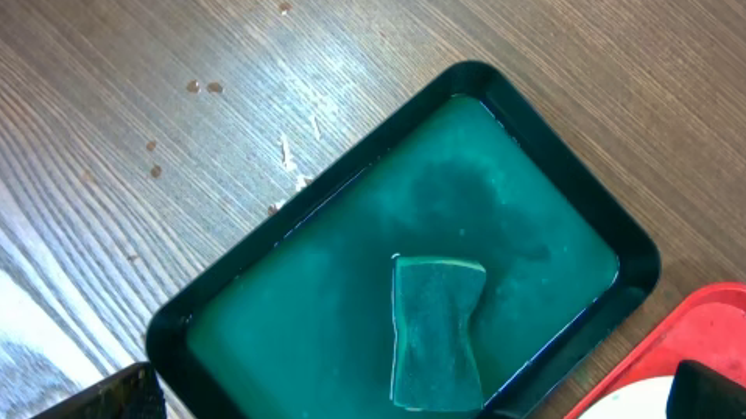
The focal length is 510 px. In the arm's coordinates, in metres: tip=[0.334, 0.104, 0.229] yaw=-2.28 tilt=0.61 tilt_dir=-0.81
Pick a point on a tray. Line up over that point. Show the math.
Tray: at (290, 418)
Going straight down, the gripper lands at: (392, 317)
Offset right in the image ≈ -0.063 m
Offset up in the image ≈ -0.063 m
Image right, in the arm's axes = (cos(yaw), sin(yaw)) = (cos(-2.28), sin(-2.28)) = (-0.651, -0.759)
Image up, in the arm's axes = (-sin(yaw), cos(yaw)) = (0.759, -0.651)
Move = offset right * image right + offset up * image up = -0.063 * (-0.651, -0.759) + (-0.063) * (0.759, -0.651) = (-0.007, 0.089) m
New position = tip + move = (0.334, 0.104) + (-0.007, 0.089) = (0.327, 0.193) m
Length of the move = sqrt((-0.007)^2 + 0.089^2) = 0.089 m
Lined up before the move (within 0.02 m)? 0.089 >= 0.02, so no
